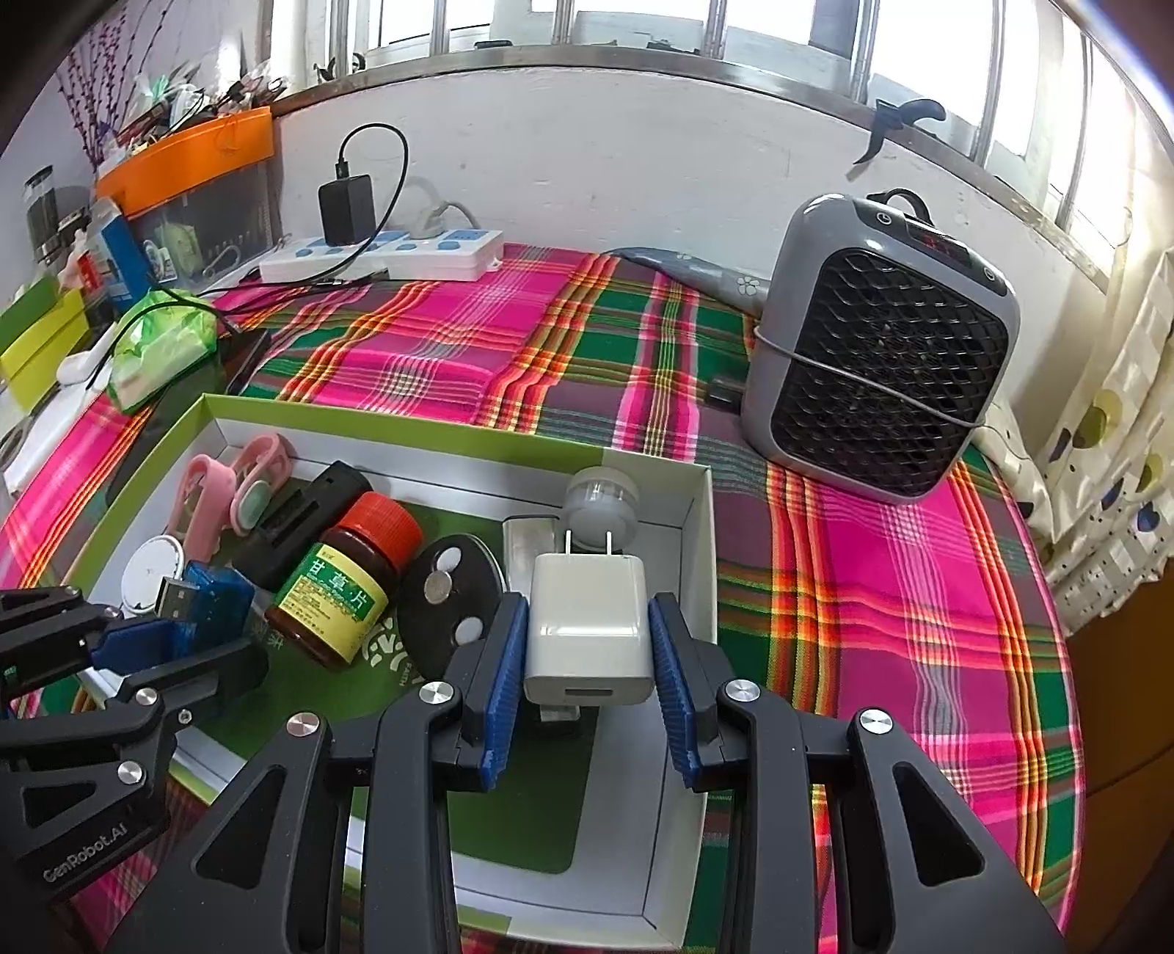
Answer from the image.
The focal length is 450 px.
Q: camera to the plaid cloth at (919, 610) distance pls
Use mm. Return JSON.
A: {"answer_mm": 156}
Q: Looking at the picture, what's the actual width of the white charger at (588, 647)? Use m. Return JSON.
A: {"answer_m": 0.029}
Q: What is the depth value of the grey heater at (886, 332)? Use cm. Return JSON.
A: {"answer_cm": 13.9}
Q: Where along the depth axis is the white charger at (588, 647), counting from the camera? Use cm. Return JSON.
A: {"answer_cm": 10.3}
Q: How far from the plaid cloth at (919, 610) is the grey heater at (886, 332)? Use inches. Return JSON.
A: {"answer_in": 4.7}
